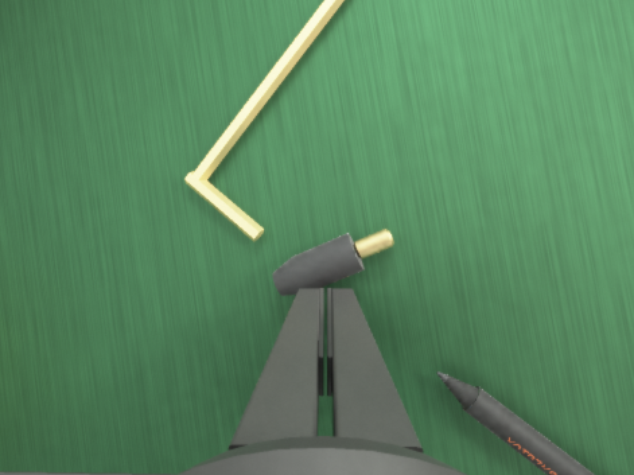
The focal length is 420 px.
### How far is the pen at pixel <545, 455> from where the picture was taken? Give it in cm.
11.1 cm.

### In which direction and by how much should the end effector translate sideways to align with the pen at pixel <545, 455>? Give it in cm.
5.8 cm right.

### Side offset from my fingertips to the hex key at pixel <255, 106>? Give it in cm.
2.2 cm left.

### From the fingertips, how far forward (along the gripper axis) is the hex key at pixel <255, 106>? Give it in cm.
3.7 cm.

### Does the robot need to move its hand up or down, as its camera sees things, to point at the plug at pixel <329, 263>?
Up.

